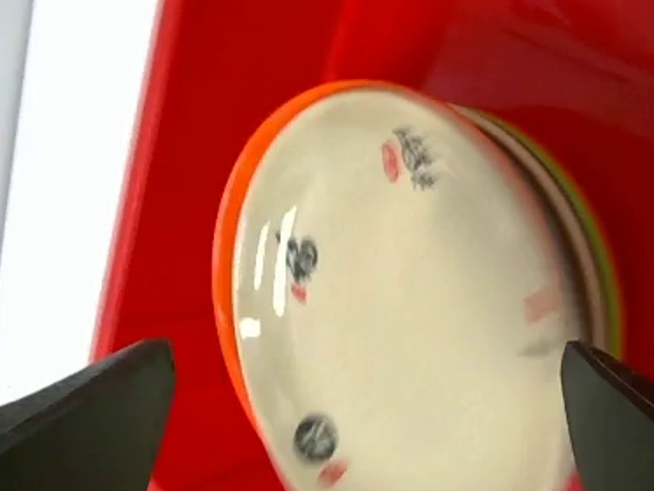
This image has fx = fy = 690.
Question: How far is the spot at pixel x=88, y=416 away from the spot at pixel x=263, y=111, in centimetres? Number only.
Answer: 19.6

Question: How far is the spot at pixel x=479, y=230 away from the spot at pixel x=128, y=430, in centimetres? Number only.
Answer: 10.6

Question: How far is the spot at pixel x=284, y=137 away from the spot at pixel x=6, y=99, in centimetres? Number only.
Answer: 36.9

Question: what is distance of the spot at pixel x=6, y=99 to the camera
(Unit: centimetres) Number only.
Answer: 52.1

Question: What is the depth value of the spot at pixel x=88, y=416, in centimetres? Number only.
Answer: 11.4

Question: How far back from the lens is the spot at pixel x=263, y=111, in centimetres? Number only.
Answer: 29.1

